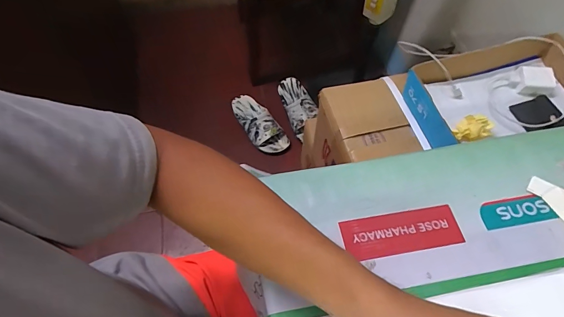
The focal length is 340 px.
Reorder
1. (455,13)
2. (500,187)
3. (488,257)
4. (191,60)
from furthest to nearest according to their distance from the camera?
(191,60), (455,13), (500,187), (488,257)

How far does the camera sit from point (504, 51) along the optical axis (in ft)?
2.082

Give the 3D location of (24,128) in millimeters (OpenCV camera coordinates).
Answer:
(-163, -19, 216)

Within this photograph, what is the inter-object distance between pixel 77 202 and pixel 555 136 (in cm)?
53.0

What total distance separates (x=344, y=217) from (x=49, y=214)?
0.264 m

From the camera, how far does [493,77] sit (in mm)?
653

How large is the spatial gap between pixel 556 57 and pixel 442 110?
0.246 metres

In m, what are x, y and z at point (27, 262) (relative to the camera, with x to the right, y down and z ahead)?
(-0.156, 0.064, 0.210)

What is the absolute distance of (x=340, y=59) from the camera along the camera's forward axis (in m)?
1.436

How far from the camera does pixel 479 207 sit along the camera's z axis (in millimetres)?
375

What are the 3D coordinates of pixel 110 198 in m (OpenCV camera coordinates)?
(-0.129, 0.030, 0.258)

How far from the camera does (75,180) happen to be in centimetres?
23.8

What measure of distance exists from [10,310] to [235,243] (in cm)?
14.2

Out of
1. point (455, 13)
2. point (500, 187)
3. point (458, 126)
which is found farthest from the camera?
point (455, 13)

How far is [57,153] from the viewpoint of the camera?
0.229 m

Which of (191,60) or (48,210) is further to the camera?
(191,60)

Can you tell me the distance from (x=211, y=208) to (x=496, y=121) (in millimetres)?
576

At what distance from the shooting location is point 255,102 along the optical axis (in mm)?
1303

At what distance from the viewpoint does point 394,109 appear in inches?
25.21

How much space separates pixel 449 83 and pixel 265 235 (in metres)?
0.537

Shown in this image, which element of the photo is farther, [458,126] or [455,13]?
[455,13]

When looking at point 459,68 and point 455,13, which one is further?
point 455,13

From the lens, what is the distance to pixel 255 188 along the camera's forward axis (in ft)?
0.916
